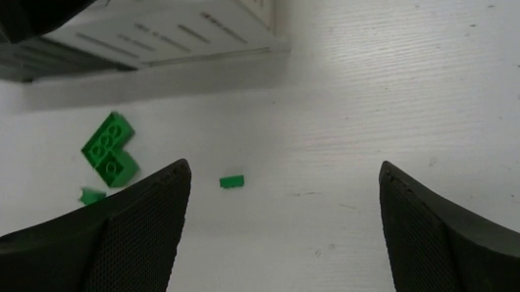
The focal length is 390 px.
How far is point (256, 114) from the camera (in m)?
0.393
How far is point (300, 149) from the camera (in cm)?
37.6
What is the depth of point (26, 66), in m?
0.414
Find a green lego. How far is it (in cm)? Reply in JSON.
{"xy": [115, 165], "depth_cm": 41.8}
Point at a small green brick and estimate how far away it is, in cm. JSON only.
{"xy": [233, 181], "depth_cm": 38.8}
